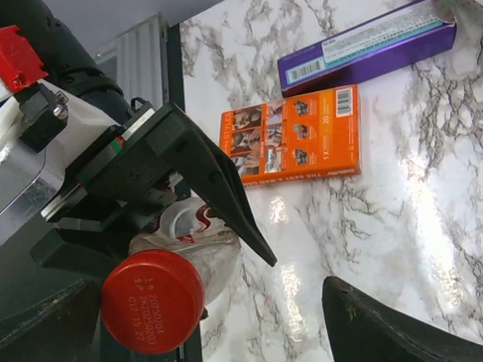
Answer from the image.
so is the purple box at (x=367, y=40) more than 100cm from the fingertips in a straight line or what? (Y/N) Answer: N
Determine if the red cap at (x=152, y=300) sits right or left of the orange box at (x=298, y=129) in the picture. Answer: left
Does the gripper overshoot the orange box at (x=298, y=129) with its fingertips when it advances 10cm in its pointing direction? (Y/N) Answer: N
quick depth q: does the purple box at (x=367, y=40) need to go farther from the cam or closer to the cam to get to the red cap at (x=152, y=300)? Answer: closer
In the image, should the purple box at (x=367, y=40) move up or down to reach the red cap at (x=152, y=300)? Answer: down
